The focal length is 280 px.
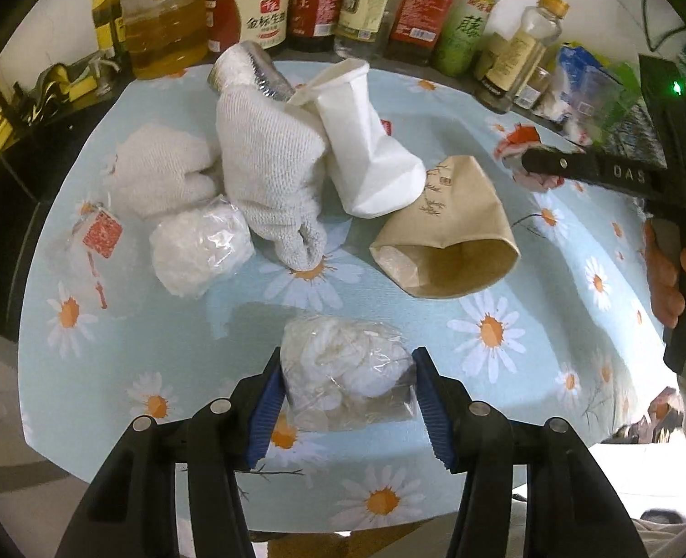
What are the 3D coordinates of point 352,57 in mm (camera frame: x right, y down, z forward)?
(9, -272, 266)

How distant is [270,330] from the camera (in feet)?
0.502

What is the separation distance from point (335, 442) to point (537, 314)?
0.179 meters

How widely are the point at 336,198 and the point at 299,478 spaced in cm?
17.9

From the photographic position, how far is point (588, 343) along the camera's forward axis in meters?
0.185

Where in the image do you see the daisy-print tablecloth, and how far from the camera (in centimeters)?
(179, 344), 14.1 centimeters

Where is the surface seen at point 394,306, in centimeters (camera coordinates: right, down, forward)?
(3.2, 1.7, 16.9)

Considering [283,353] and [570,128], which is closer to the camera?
[283,353]

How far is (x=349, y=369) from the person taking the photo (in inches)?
3.44

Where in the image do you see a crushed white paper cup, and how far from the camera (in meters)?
(365,153), 0.113 meters

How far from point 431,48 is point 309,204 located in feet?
1.047

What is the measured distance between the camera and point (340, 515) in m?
0.120

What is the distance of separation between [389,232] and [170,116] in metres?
0.239

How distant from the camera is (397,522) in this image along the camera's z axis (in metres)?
0.121

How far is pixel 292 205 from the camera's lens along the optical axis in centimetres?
12.9

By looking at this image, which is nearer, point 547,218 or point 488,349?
point 488,349

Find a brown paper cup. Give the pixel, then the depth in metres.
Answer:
[447, 235], 0.132 metres

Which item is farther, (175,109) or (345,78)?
(175,109)

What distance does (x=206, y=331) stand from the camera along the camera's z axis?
0.146 meters

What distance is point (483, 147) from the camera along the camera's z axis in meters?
0.244
